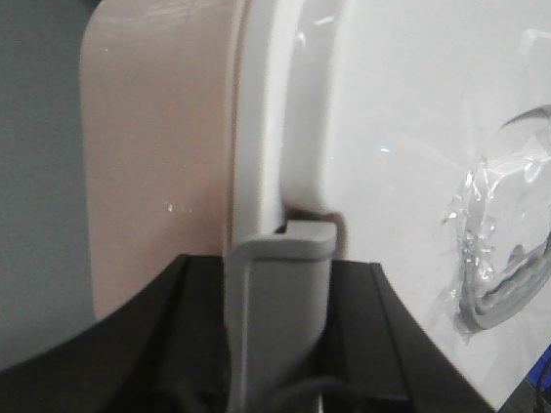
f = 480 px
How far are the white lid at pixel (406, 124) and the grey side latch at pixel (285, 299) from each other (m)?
~0.056 m
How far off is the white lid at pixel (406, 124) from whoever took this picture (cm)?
Close to 12.1 cm.
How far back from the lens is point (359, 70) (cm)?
Estimated at 10.9 cm.
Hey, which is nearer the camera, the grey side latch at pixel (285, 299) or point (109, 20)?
That would be the grey side latch at pixel (285, 299).
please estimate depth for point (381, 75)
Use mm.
114 mm.
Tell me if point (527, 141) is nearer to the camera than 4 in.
No
